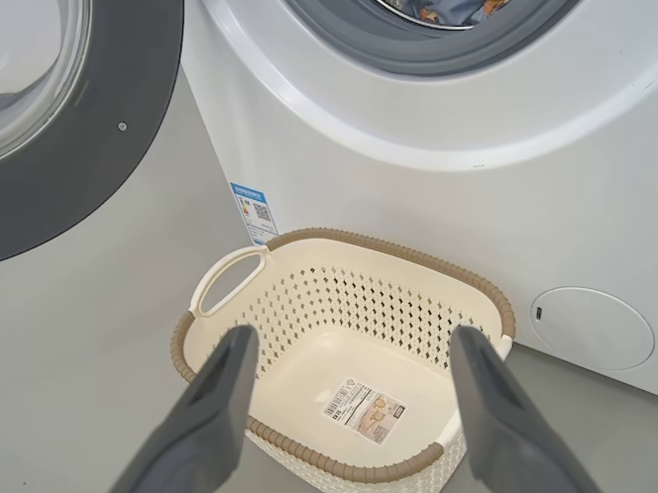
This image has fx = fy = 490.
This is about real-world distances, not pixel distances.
how far apart pixel (266, 394) and pixel (331, 334)
A rough figure will do. Tell me briefly.
Somewhere around 0.10 meters.

Quick one: depth of pixel (53, 115)? A rough figure will do. Tell me briefly.
About 0.40 meters from the camera.

Along the viewing direction, how far away is pixel (331, 334)? A rough figure will do. Tell me briefly.
0.58 meters.

Measure the straight-line distance from pixel (389, 34) to pixel (53, 115). A rough figure will do. Tell me briefly.
Roughly 0.28 meters in a straight line.

In the actual world, pixel (57, 431) is how far from pixel (360, 254)? A rough figure will do. Tell me briefly.
Somewhere around 0.41 meters.

